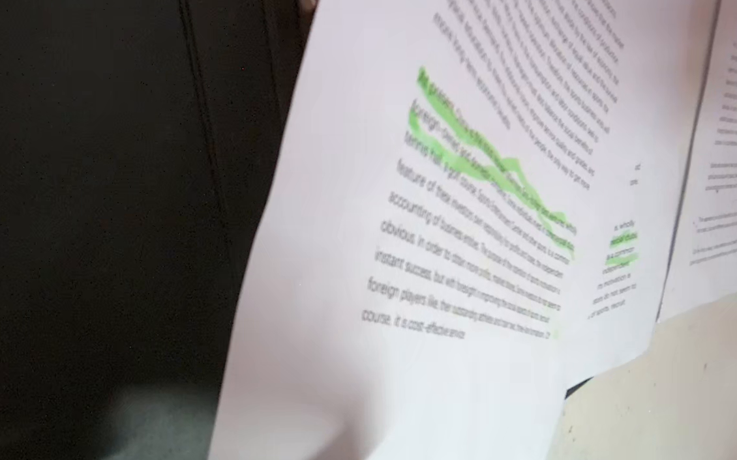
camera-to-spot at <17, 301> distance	7.8 cm
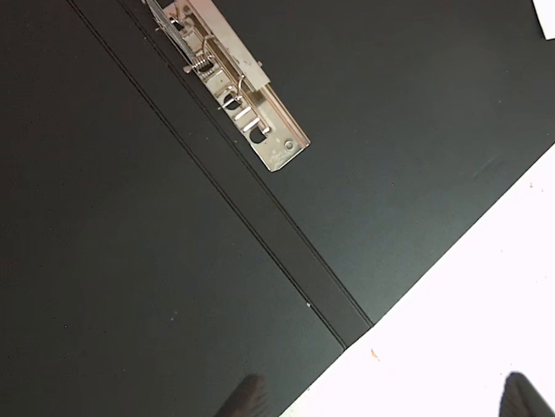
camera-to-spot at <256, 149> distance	24.5 cm
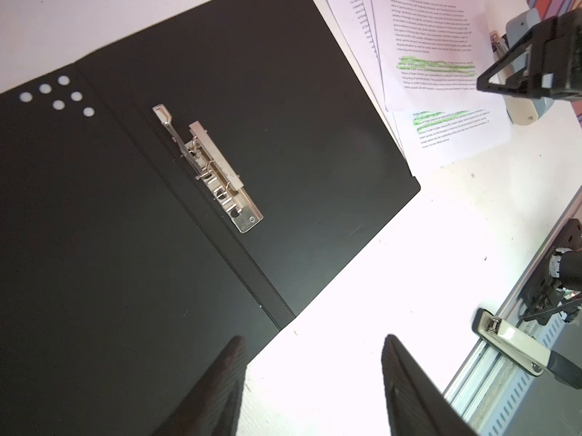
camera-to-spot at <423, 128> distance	33.6 cm
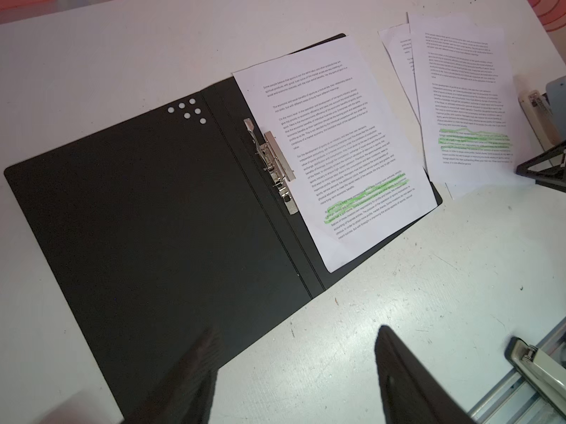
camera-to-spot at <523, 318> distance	35.6 cm
